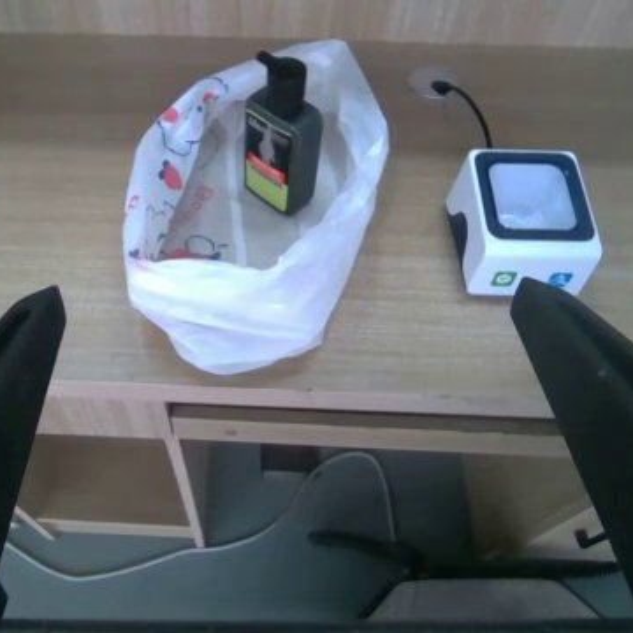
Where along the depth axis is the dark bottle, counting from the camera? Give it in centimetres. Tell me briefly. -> Maybe 46.9 cm.
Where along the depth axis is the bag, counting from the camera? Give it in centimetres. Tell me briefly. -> Maybe 38.5 cm.
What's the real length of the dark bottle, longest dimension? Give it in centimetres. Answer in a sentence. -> I'd say 13.2 cm.
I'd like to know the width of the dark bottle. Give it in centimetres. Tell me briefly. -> About 6.2 cm across.
